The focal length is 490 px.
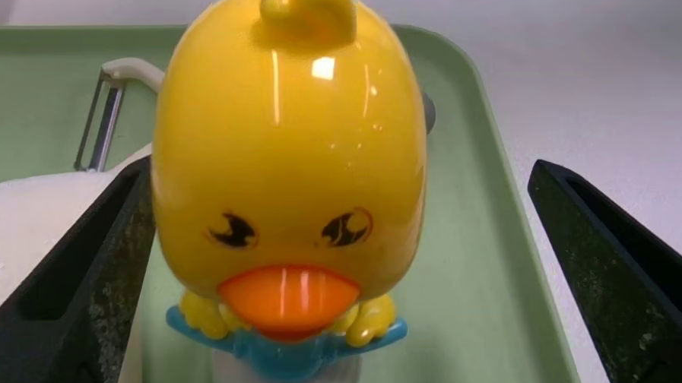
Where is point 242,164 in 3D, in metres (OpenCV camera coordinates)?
(-0.013, -0.004, 0.065)

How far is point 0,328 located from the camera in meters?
0.069

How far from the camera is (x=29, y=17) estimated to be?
239 mm

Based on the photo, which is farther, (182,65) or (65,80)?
(65,80)

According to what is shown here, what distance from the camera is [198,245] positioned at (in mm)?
72

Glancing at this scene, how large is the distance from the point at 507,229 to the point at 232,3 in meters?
0.150

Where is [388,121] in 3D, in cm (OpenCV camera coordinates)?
(0.6, -1.0, 6.9)

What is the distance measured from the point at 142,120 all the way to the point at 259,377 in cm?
13.8

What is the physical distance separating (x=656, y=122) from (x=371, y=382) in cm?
17.8

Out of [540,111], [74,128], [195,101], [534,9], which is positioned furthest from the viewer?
[534,9]

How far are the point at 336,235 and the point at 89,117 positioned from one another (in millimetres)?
174

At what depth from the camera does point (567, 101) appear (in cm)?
23.4

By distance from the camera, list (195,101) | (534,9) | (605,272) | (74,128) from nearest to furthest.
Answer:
(195,101), (605,272), (74,128), (534,9)

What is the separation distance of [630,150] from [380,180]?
0.193 metres

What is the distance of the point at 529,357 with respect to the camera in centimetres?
16.5

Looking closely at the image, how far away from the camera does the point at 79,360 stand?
0.237ft

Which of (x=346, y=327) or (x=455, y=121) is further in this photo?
(x=455, y=121)

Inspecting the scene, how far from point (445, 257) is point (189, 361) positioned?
0.314 feet

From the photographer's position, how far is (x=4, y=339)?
0.067 metres

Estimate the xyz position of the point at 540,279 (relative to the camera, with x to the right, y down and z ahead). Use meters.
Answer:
(0.069, 0.031, 0.176)

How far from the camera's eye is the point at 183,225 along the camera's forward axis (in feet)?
0.233

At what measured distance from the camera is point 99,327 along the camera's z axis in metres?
0.080

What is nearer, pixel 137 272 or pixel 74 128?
pixel 137 272
